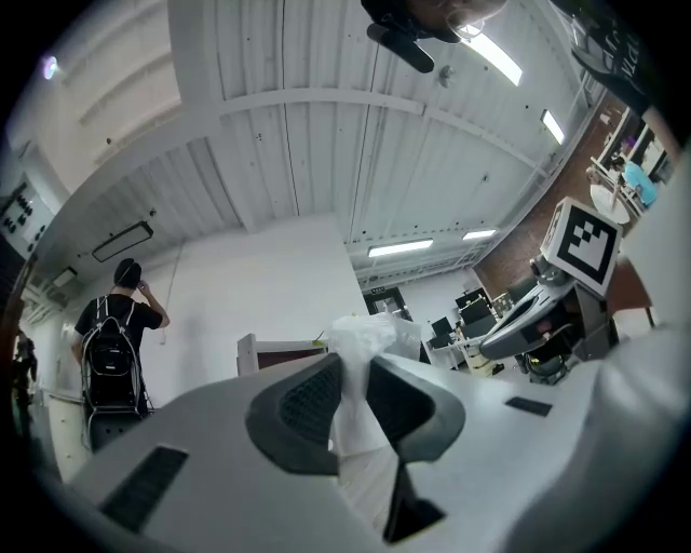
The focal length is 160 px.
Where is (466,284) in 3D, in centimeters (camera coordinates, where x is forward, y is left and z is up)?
(460.8, -381.5, -29.9)

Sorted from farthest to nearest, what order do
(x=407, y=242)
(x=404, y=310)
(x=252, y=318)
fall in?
1. (x=404, y=310)
2. (x=407, y=242)
3. (x=252, y=318)

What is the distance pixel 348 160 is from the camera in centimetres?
147.4

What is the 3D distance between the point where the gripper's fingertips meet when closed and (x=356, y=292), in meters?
1.321

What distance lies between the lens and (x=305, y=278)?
144.8 centimetres

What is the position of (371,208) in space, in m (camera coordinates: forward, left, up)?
(2.126, -0.316, 0.907)

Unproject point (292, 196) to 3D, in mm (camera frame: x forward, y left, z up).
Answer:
(1634, 621, 871)

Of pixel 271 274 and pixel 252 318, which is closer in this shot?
pixel 252 318

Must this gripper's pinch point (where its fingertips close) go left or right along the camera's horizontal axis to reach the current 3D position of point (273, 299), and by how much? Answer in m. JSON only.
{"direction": "left", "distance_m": 0.649}

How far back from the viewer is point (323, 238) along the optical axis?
171.3 cm

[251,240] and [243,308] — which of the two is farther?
[251,240]

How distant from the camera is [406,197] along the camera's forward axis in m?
2.088

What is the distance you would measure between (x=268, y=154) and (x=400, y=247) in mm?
2019

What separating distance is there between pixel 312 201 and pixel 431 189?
168.5 centimetres

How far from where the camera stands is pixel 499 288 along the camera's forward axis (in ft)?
12.653

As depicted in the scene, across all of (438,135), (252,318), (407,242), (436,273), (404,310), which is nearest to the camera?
(252,318)

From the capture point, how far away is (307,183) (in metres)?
1.569

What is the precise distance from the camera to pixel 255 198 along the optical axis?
1.499 m

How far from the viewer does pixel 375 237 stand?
104.87 inches

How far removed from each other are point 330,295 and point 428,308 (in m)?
3.667

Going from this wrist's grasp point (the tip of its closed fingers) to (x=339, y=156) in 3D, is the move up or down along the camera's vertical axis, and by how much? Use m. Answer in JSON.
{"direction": "up", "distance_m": 1.243}

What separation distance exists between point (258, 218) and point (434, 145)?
2.232m

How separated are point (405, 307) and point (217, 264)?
4004mm

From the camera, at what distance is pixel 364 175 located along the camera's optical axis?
5.489ft

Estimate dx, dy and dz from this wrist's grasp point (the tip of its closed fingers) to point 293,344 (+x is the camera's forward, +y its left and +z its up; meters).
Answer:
(0.552, 0.251, -0.247)

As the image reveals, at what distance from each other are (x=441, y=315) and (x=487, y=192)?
3.189 metres
